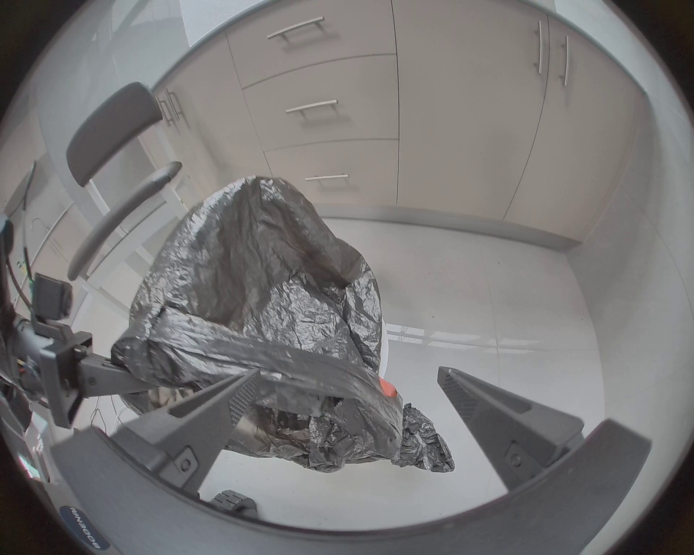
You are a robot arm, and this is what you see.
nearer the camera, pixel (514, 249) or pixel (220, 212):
pixel (220, 212)
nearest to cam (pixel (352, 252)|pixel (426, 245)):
pixel (352, 252)
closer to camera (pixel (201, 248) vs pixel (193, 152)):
pixel (201, 248)
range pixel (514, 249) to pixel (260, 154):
1.014 m
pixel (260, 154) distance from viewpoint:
0.553 m
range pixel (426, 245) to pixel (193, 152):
1.038 m
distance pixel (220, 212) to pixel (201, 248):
0.044 m
